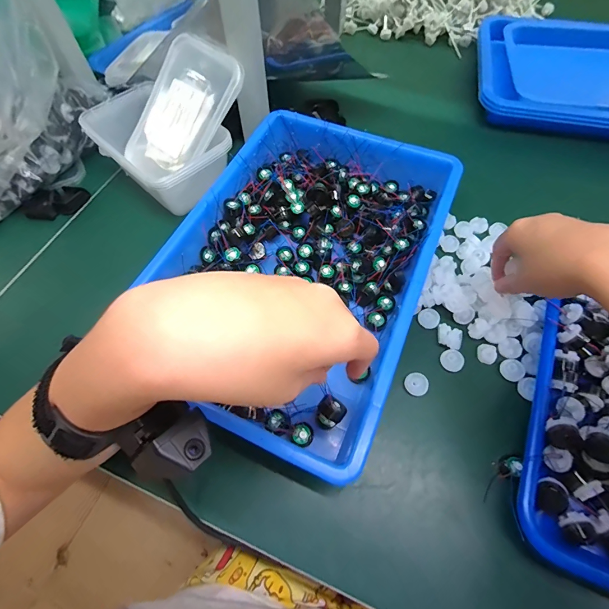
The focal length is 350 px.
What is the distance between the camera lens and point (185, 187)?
0.410 metres

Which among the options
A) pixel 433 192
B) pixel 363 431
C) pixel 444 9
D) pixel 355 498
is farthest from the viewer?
pixel 444 9

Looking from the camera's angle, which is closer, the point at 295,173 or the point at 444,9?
the point at 295,173

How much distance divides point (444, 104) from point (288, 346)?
22.44 inches

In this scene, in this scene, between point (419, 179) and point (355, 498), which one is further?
point (419, 179)

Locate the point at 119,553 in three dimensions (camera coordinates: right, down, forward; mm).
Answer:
(-480, 646, 900)

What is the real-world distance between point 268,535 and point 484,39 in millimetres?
777

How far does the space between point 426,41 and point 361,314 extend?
580 mm

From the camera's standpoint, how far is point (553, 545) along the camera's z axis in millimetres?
260

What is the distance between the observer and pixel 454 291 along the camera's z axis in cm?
35.0

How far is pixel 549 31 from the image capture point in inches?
22.80

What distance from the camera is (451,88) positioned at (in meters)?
0.568

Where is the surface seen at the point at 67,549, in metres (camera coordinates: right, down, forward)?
(-0.619, 0.638, 0.903)

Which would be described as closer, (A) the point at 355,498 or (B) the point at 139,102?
(A) the point at 355,498

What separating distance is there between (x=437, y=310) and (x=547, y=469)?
16.4cm

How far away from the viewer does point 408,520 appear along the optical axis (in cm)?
28.1

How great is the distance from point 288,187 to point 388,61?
0.392 meters

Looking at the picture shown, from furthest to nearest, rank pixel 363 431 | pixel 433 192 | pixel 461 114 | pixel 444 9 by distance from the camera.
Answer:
1. pixel 444 9
2. pixel 461 114
3. pixel 433 192
4. pixel 363 431

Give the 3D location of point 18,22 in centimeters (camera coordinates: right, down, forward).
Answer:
(-35.2, -34.7, 42.7)

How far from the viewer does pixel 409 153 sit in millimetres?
405

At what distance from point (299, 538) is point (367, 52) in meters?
0.730

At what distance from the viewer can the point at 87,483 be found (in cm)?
96.2

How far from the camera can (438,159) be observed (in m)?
0.395
